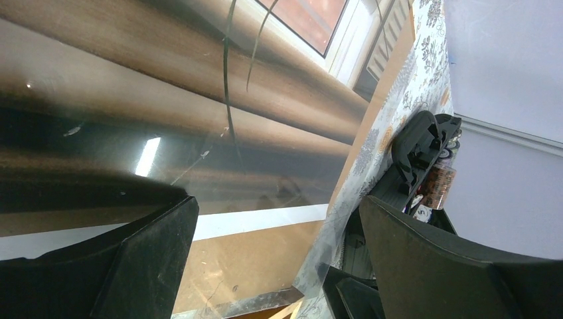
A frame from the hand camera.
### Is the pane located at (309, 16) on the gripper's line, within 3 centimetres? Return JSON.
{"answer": false}

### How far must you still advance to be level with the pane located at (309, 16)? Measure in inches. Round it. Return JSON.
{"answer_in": 3}

